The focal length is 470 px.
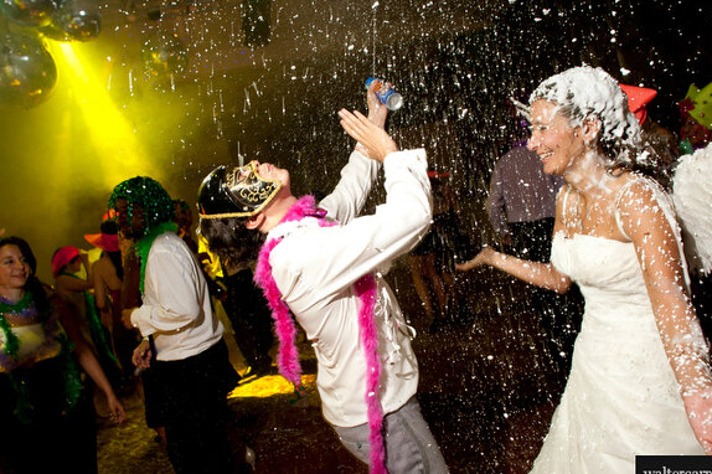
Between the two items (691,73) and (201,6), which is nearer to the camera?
(691,73)

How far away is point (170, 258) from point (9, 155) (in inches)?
422

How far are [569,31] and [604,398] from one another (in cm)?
741

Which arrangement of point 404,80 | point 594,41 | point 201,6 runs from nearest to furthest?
point 594,41
point 201,6
point 404,80

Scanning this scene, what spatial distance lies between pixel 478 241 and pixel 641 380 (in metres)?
9.10

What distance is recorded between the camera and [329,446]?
12.6 ft

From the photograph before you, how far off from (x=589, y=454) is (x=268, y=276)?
143 cm

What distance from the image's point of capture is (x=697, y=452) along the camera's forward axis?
1.70 metres

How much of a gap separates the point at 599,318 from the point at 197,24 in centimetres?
958

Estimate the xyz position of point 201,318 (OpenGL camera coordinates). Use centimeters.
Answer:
(-98, -51, -298)

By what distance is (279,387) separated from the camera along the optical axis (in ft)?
17.8

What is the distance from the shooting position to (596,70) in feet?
6.14

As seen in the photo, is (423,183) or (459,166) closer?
(423,183)

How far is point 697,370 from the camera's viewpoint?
144 centimetres

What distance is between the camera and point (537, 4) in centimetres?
788

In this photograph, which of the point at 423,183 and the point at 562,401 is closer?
the point at 423,183

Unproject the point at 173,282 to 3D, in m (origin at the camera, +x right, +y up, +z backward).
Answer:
(-1.06, -0.26, -2.72)

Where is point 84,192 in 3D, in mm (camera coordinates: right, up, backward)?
(-6546, 1062, -11310)

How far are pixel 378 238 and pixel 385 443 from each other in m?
0.85

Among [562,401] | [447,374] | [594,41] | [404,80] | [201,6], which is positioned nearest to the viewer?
[562,401]

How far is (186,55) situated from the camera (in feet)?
28.7

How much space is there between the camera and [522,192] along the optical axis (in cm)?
384

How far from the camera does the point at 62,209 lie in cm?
1121
